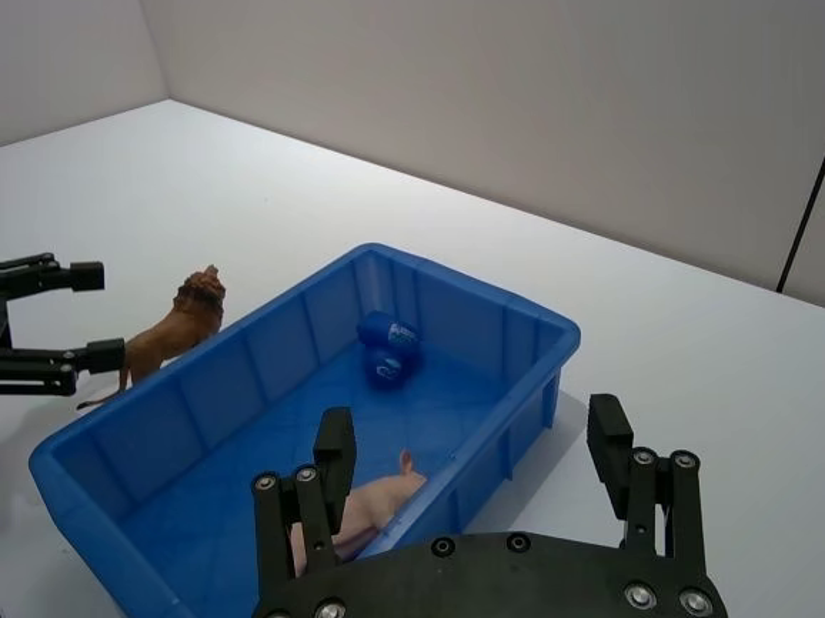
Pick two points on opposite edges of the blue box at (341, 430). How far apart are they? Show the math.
Actual size ≈ 25.4 cm
Endpoints: (100, 580), (542, 307)
Size in pixels = sqrt((542 - 100)^2 + (580 - 307)^2) = 520 px
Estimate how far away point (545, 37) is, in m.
0.50
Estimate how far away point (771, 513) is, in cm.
30.8
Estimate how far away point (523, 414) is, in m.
0.31
